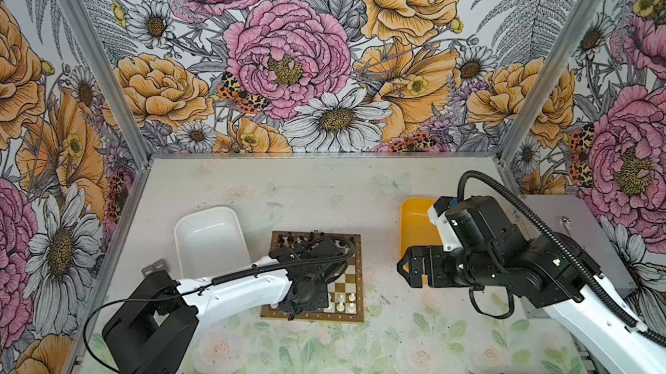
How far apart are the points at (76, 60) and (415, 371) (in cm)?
107.8
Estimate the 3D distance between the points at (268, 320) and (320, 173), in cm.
50.2
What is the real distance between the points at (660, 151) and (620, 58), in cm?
23.4
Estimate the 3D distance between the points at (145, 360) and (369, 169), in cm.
90.4
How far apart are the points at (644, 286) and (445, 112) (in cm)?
64.6
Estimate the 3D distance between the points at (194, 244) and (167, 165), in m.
0.35
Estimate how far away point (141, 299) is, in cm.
47.6
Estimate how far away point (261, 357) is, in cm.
83.6
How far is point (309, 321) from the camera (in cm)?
88.6
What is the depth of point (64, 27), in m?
0.89
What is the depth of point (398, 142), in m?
1.27
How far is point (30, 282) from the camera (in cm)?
77.2
